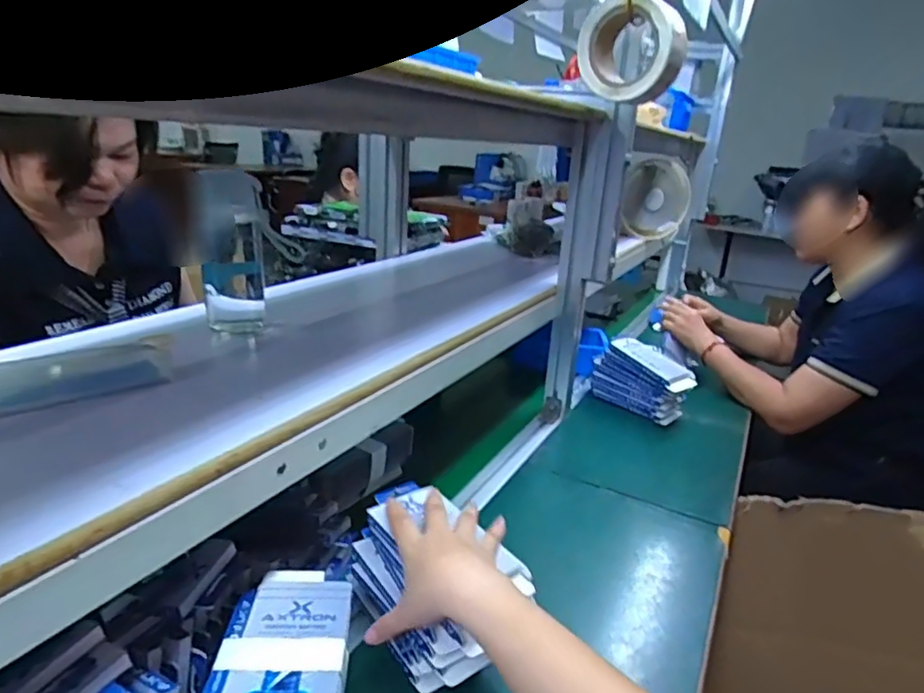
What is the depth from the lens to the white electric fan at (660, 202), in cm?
159.6
